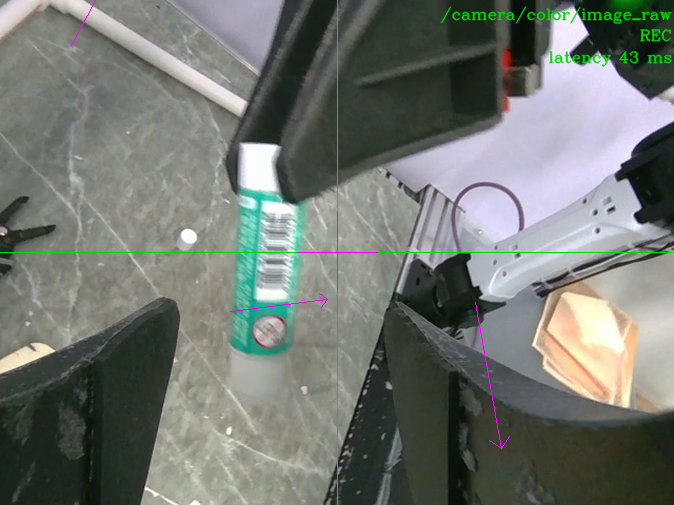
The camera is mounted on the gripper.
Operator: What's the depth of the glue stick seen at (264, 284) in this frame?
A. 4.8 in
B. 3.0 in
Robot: A.
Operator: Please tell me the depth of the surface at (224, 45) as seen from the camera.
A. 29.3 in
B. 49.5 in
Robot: A.
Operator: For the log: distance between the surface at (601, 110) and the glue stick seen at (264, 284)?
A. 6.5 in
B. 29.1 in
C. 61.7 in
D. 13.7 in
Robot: B.
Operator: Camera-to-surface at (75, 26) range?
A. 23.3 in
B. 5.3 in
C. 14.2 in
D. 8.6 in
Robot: A.
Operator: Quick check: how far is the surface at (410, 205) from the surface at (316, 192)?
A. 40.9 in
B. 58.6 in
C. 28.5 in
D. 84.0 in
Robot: C.
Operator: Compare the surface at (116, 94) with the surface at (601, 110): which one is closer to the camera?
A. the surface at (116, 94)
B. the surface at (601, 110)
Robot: A.
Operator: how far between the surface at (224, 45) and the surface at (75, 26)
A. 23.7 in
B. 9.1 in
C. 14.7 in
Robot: B.
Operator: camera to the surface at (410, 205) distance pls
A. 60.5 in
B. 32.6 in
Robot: B.
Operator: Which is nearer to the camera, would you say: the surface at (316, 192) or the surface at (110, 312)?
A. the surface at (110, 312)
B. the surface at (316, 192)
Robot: B.
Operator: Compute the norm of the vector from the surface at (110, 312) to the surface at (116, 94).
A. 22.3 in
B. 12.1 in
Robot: B.
